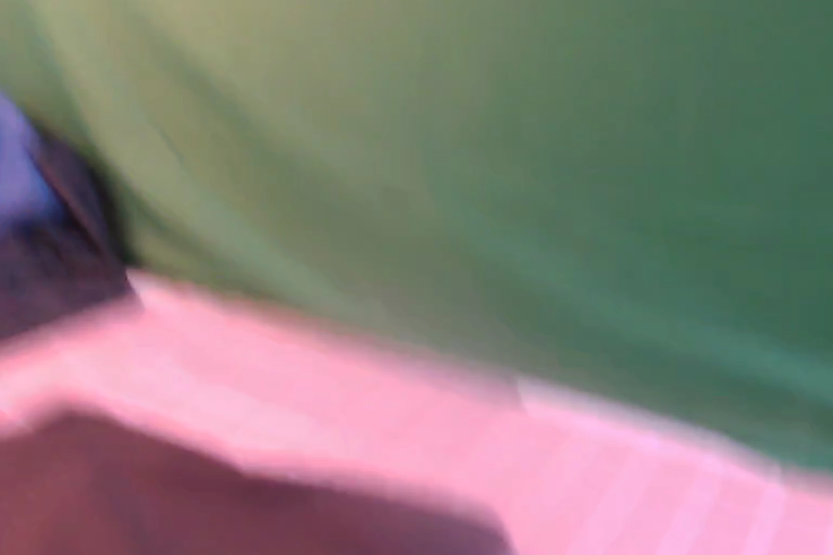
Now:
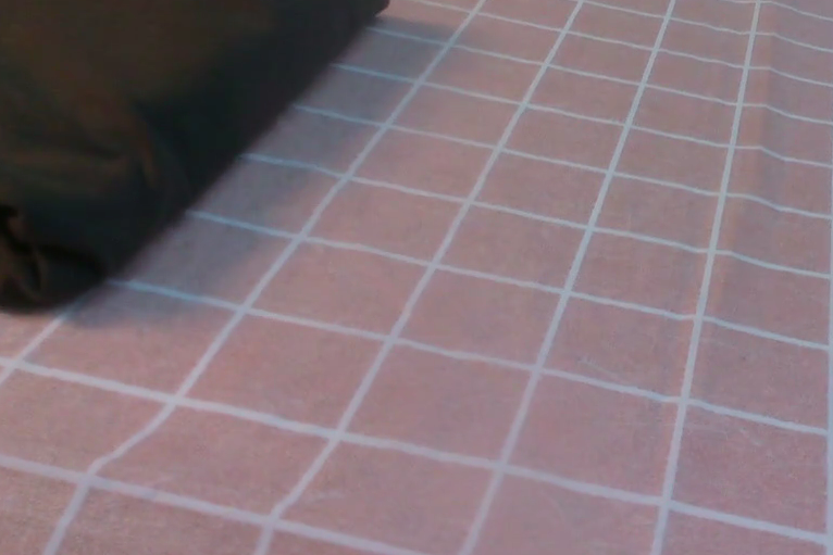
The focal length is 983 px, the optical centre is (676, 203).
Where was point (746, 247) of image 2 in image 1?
out of view
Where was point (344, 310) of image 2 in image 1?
out of view
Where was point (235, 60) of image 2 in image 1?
out of view
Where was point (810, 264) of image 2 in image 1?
out of view
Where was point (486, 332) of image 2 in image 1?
out of view
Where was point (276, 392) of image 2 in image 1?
out of view
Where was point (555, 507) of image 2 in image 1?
out of view
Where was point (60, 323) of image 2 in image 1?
out of view
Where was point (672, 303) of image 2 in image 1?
out of view
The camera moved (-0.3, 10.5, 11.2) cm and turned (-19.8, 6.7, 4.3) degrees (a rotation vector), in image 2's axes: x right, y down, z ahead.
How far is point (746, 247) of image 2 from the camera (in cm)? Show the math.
In image 1: out of view, so can't triangulate
Depth ≈ 36.8 cm
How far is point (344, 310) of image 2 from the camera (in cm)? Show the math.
In image 1: out of view, so can't triangulate
Depth ≈ 31.1 cm
